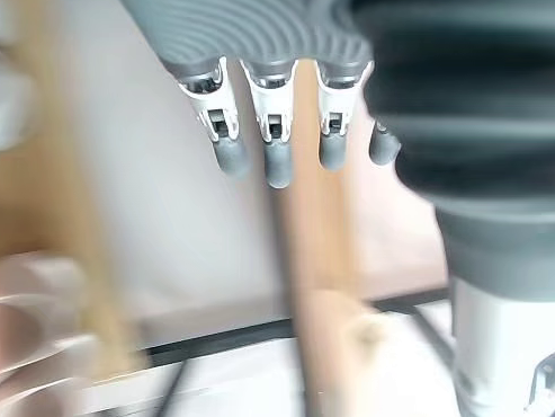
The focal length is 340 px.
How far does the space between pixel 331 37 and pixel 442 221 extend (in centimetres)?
4.4

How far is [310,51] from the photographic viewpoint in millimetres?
79

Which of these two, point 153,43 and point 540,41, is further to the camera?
point 153,43

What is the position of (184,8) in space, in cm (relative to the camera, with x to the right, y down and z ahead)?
(-1.9, -4.1, 7.4)

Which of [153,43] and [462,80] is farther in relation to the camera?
[153,43]

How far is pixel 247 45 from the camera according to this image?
0.08 metres

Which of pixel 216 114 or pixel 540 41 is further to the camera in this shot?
pixel 216 114

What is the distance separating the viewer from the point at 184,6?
0.07 metres

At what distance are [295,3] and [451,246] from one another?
53 mm

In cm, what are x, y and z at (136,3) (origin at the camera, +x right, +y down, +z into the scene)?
(-2.8, -4.1, 7.3)

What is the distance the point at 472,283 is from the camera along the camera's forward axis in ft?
0.20

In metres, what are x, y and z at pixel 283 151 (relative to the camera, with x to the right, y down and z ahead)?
(0.003, -0.027, 0.164)

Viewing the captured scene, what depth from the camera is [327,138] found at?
0.499 feet

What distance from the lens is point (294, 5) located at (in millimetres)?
64

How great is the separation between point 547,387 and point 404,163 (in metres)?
0.07

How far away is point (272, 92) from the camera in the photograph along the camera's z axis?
136 mm

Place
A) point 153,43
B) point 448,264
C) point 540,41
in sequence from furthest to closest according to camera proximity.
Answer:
point 153,43 → point 448,264 → point 540,41

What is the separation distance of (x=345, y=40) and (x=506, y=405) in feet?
0.32

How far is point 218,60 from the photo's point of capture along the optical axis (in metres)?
0.11

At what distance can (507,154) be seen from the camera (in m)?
0.05

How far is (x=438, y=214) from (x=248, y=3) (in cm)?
5.3

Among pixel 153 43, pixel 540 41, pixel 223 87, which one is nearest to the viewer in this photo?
pixel 540 41
